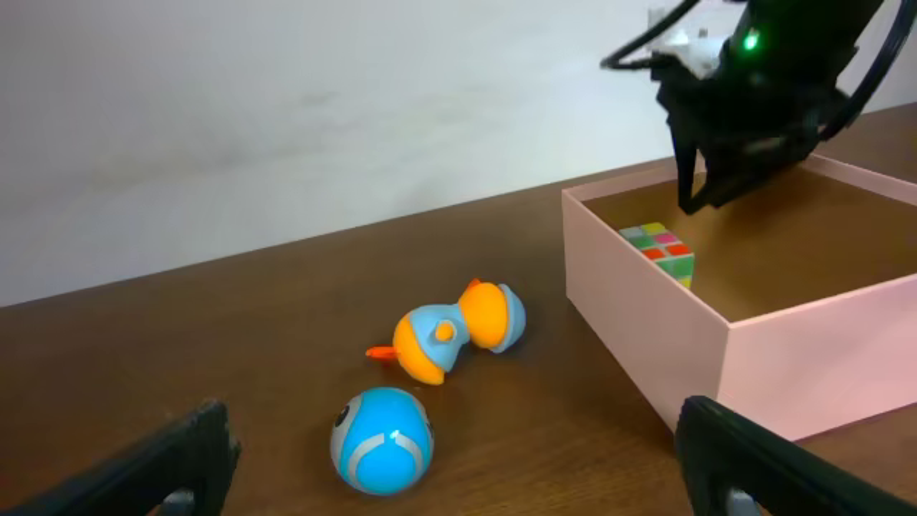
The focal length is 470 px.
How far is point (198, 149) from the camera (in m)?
0.543
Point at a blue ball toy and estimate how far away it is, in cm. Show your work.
Location: (383, 432)
Edges: (331, 441), (431, 441)
Span in pixels = 431 - 331 = 100 px
Physical span ≈ 5.6 cm
Distance = focal length · physical span / span in pixels = 470 · 5.6 / 100 = 26.3 cm
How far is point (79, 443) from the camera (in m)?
0.355
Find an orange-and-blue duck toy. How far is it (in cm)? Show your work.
Location: (482, 321)
Edges: (398, 361), (518, 299)
Span in pixels = √((518 - 398)² + (361 - 299)²) = 135 px
Physical span ≈ 10.0 cm
Distance = focal length · physical span / span in pixels = 470 · 10.0 / 135 = 34.8 cm
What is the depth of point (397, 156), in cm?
59.3
